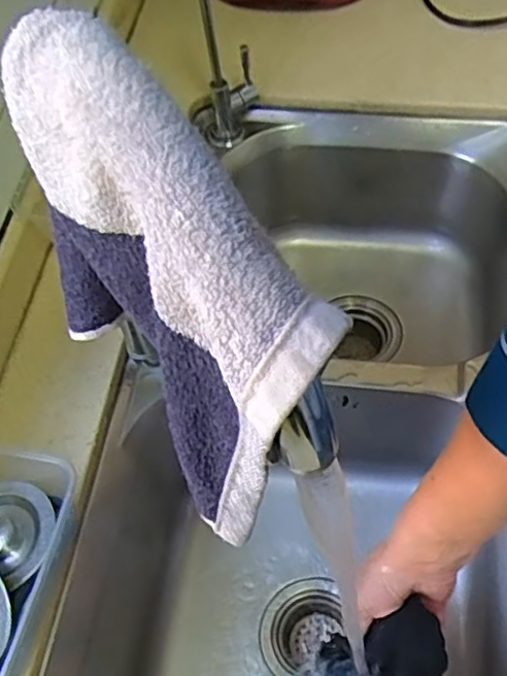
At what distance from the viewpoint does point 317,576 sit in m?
0.640

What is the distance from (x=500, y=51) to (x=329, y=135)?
240 millimetres

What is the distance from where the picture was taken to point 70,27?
245 mm

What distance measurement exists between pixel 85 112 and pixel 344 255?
25.06 inches

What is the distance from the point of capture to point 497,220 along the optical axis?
73.7cm

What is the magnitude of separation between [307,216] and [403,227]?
0.121m

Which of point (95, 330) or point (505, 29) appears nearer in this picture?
point (95, 330)

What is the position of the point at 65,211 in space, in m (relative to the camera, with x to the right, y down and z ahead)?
(-0.075, -0.049, 0.278)

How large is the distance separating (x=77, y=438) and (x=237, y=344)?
349mm

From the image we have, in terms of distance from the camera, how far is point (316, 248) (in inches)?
33.04

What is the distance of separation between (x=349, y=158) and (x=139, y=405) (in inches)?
16.15

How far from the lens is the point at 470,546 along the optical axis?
1.362 feet

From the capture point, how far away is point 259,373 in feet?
0.686

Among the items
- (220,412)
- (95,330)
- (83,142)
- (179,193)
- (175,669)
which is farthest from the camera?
(175,669)

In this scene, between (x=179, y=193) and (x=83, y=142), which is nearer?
(x=179, y=193)

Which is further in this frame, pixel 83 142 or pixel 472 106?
pixel 472 106

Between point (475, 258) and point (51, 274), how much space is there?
0.472 m

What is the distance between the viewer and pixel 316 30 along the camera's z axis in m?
0.839

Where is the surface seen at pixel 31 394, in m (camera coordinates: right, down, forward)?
(-0.182, 0.049, 0.548)

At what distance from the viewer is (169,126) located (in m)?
0.212

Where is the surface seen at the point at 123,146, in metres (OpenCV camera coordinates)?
(-0.039, -0.057, 0.214)

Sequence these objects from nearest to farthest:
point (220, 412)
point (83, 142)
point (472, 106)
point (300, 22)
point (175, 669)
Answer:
1. point (83, 142)
2. point (220, 412)
3. point (175, 669)
4. point (472, 106)
5. point (300, 22)

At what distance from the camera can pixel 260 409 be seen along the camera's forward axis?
216 mm
